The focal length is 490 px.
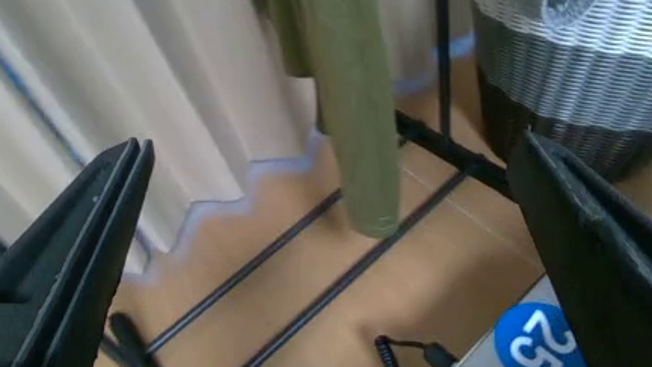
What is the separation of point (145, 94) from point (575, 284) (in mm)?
753

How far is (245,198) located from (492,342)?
66.2 centimetres

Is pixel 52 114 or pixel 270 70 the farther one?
pixel 270 70

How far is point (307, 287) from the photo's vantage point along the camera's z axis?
37.74 inches

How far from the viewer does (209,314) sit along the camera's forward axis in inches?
37.23

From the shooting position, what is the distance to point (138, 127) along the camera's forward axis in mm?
801

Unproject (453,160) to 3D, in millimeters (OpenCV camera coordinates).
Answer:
(279, -51, 1106)

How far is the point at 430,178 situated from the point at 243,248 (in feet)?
1.423

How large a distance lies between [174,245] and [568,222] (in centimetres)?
102.1

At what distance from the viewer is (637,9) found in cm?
65.9

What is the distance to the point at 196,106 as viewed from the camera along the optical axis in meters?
0.833

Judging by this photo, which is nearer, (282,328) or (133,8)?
(133,8)

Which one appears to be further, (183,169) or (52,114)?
(183,169)

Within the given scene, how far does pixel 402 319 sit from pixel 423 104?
1.817 feet

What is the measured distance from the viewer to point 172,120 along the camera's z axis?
0.815m

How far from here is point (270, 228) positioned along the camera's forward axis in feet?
3.461

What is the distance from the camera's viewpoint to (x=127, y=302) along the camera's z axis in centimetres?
98.4

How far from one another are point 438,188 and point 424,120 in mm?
201

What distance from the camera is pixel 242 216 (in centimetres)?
108.3

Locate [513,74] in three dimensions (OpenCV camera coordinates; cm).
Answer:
(32.7, -19.1, 87.8)

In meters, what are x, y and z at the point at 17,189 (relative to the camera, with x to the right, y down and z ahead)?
(-0.476, 0.009, 0.721)
